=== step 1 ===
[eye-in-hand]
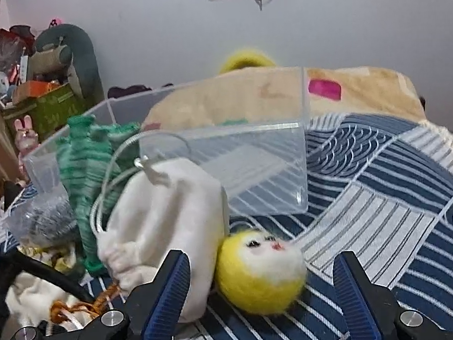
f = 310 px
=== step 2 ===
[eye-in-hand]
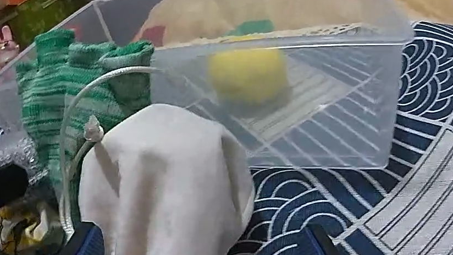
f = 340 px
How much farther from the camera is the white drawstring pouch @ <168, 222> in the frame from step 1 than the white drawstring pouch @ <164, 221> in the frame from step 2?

45 millimeters

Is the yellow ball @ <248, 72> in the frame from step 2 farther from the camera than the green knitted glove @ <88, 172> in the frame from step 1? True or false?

false

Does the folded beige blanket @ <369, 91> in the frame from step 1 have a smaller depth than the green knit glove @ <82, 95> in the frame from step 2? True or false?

false

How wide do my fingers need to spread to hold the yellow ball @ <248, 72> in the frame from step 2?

32 millimeters

